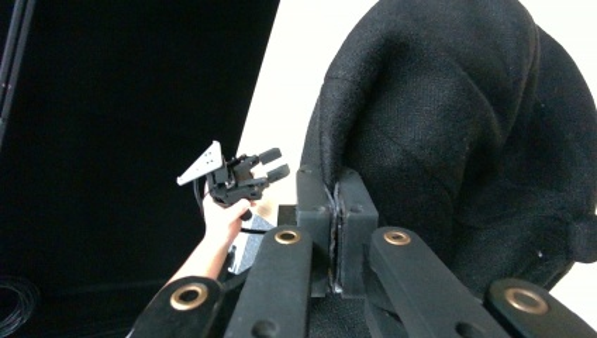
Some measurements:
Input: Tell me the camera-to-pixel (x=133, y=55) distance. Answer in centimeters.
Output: approx. 105.7 cm
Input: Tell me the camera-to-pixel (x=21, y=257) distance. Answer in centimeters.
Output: approx. 106.8 cm
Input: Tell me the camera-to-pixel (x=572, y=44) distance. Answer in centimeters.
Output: approx. 31.1 cm
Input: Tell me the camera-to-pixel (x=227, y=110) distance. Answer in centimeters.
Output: approx. 135.4 cm
